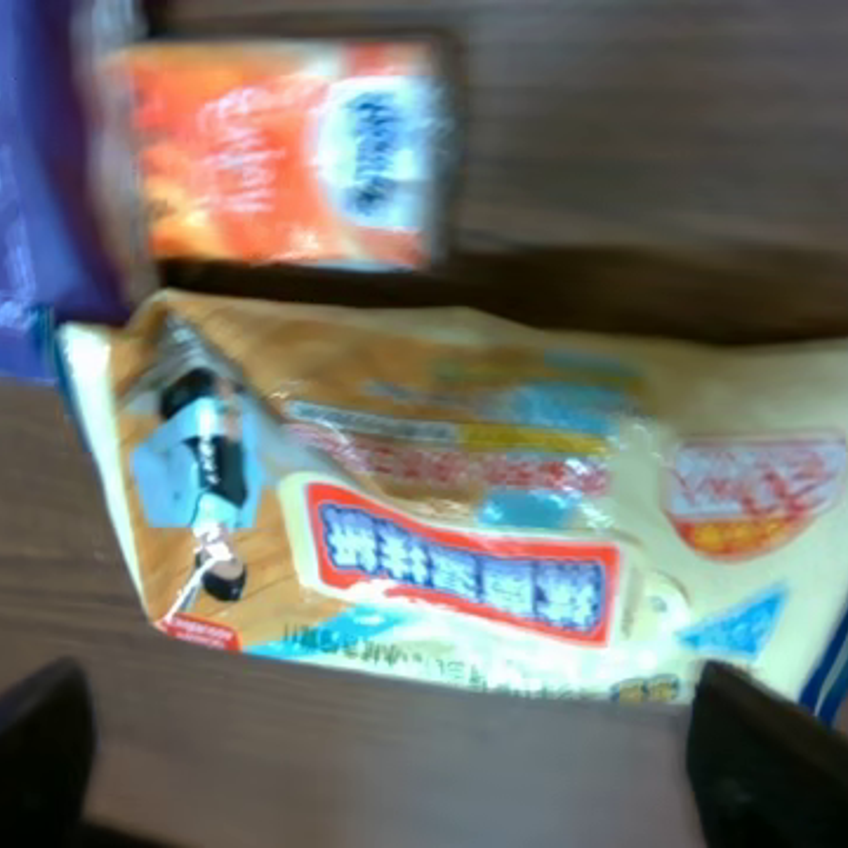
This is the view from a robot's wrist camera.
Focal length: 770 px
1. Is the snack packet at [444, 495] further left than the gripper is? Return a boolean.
false
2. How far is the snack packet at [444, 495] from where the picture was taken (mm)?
195 millimeters
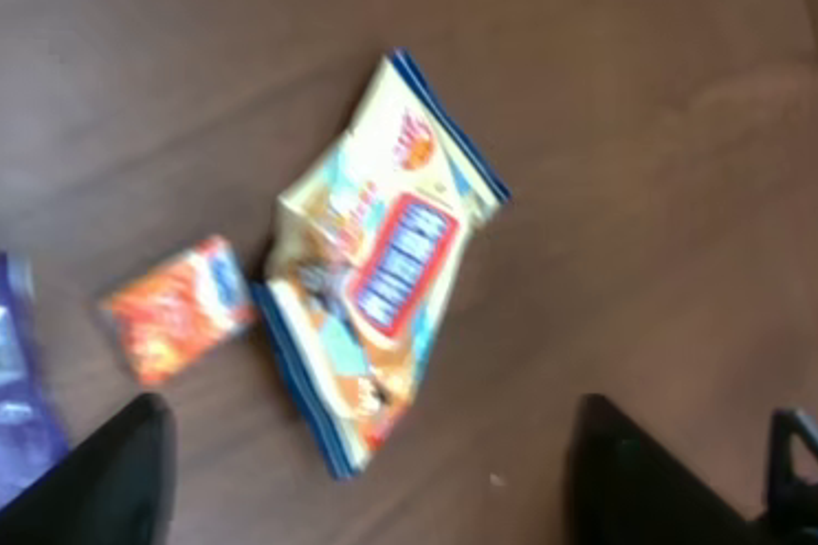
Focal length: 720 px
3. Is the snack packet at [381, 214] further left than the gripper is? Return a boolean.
false
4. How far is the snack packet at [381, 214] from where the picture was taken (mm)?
443 millimeters
